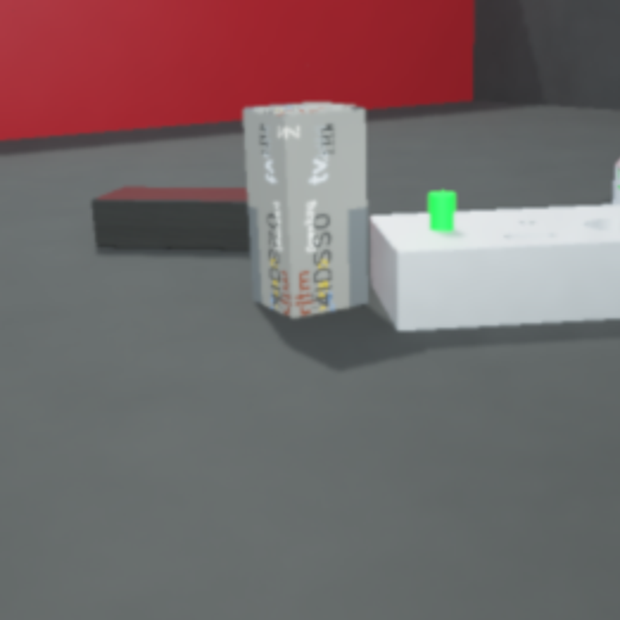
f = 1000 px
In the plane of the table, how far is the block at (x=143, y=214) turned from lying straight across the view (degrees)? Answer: 14
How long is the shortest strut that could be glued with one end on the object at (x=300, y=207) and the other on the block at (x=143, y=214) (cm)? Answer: 7.5
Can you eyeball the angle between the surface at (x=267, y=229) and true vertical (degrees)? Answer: 0
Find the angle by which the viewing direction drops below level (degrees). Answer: 16
